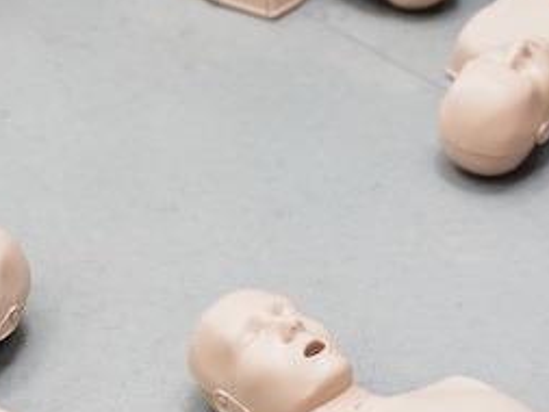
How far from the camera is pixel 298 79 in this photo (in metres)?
1.78

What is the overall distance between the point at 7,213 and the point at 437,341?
1.64ft

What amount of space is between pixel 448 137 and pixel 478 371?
0.98 feet

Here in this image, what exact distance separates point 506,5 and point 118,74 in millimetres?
491

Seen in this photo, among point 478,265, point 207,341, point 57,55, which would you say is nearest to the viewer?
point 207,341

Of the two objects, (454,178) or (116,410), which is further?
(454,178)

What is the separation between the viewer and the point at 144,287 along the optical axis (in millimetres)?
1494

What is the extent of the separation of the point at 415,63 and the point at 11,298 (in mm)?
680

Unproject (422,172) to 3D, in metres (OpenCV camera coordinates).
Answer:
(0.17, -0.04, 1.65)

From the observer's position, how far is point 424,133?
1.70 m

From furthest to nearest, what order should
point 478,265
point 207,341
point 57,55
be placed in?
point 57,55 > point 478,265 > point 207,341

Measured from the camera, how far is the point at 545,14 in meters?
1.69

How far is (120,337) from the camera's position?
1439 millimetres

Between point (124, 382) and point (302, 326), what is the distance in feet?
0.67

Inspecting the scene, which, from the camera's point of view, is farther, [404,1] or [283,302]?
[404,1]

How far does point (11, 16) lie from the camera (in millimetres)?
1874

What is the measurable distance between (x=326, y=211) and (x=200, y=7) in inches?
17.3

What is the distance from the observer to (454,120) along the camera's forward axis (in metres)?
1.57

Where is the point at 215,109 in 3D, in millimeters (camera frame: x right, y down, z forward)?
(-72, -120, 1729)

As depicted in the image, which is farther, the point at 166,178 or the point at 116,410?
the point at 166,178

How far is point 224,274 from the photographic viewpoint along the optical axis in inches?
59.5

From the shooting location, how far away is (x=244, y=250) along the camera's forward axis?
1540 mm

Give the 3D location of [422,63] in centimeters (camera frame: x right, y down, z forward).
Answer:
(19, -18, 181)
